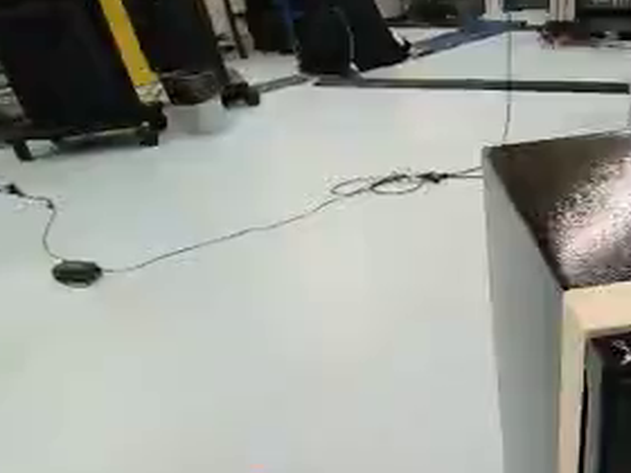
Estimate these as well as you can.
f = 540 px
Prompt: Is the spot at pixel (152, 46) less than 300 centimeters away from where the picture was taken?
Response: no

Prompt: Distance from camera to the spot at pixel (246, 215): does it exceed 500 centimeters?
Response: no

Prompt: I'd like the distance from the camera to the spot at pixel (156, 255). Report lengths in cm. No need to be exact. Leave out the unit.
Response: 278

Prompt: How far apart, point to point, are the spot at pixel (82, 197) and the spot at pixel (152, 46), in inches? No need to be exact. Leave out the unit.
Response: 61

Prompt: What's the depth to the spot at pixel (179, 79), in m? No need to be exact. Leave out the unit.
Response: 4.70

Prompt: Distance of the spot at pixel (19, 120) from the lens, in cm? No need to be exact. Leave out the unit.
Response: 539

